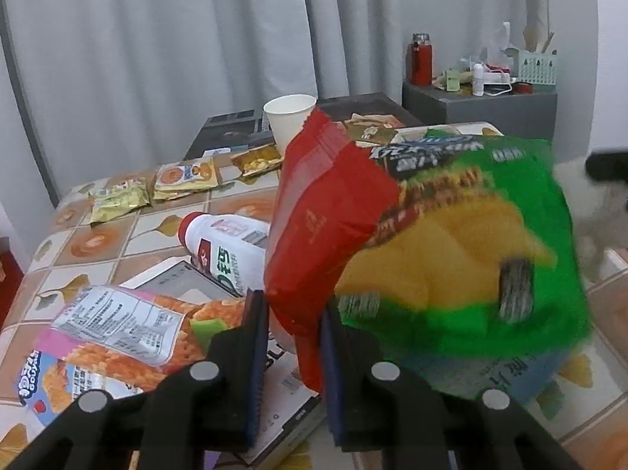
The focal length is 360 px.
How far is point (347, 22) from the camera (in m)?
1.011
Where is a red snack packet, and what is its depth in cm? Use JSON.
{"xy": [323, 221], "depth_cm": 8.7}
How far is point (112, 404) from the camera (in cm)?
6.7
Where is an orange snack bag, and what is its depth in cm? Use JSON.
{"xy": [123, 333], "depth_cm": 17.4}
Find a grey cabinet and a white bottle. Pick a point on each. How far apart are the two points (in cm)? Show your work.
Grey cabinet: at (481, 110), depth ~ 97.6 cm
White bottle: at (223, 245), depth ~ 24.6 cm
Difference across the image ~ 74.3 cm
Depth difference = 97.6 - 24.6 = 73.0 cm
Total distance = sqrt(difference across the image**2 + depth difference**2) = sqrt(74.3**2 + 73.0**2) = 104.2 cm
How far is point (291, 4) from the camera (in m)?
0.929
